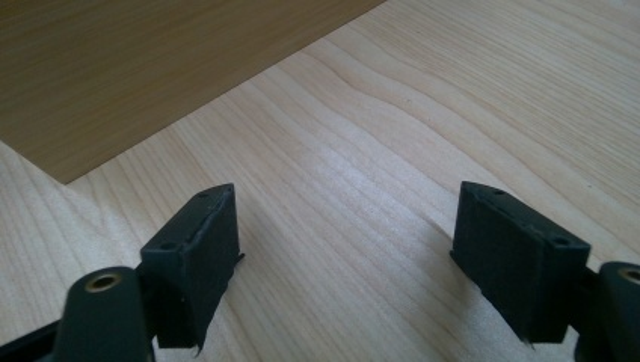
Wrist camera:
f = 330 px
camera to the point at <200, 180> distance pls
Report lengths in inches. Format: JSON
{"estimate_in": 4.6}
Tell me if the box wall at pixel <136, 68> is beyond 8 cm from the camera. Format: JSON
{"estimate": true}
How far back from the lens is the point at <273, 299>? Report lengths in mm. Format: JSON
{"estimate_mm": 96}
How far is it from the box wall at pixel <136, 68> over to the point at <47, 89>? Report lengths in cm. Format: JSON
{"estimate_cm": 2.5}
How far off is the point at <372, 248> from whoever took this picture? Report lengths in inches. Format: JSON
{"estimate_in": 4.1}
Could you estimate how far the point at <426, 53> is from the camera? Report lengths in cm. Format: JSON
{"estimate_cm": 15.0}
